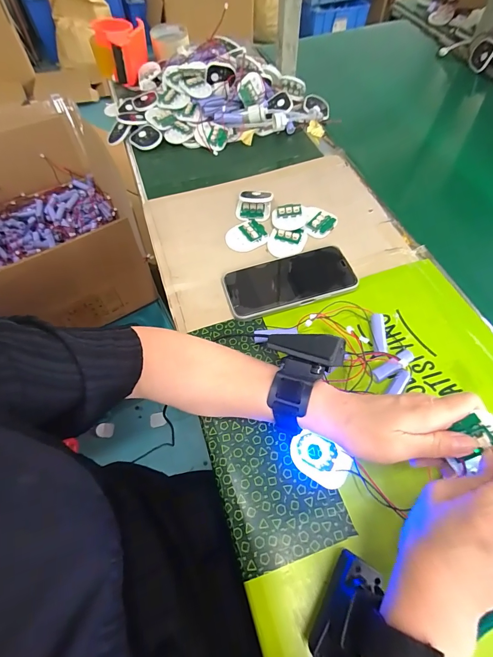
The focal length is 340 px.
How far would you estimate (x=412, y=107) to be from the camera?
1.014m

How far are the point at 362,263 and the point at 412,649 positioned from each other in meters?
0.377

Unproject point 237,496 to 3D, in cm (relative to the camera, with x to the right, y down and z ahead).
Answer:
(-0.8, 15.5, 31.5)

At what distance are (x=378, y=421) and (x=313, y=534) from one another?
122 mm

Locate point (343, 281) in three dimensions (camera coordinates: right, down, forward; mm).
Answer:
(121, -59, 424)

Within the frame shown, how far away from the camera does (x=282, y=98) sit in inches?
24.47

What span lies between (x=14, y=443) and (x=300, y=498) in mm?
235

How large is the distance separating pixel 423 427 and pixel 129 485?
0.321 meters

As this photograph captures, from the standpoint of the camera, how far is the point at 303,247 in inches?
18.52

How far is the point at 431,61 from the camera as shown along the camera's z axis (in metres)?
0.926

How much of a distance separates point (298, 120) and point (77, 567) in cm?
69.1

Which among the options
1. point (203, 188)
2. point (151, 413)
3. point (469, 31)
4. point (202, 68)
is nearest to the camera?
point (203, 188)

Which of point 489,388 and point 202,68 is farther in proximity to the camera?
point 202,68

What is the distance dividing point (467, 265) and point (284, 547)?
3.154ft

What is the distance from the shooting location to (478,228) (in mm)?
906

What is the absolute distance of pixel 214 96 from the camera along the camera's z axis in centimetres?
63.0

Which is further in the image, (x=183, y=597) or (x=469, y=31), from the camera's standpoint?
(x=469, y=31)

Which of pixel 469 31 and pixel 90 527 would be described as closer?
pixel 90 527

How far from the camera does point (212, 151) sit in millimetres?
604

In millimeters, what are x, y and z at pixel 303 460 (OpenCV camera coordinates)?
(54, 126, 325)

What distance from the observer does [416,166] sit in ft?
3.333

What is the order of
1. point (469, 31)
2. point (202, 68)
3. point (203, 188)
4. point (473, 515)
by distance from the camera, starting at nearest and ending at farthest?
1. point (473, 515)
2. point (203, 188)
3. point (202, 68)
4. point (469, 31)

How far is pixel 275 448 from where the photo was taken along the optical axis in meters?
0.336
